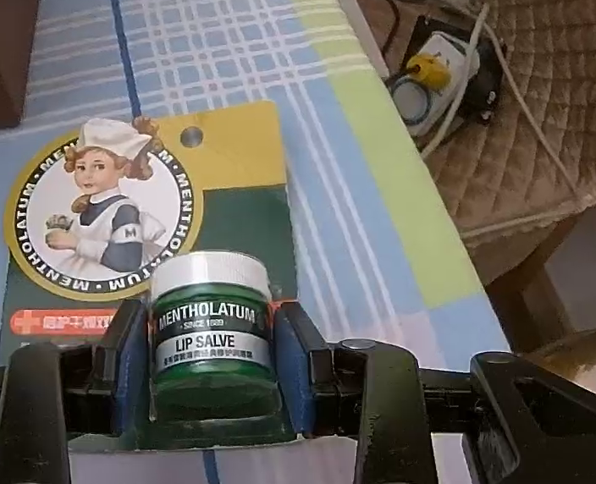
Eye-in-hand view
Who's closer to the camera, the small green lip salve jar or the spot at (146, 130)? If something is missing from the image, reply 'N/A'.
The small green lip salve jar

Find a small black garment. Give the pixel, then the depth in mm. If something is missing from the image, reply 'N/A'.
N/A

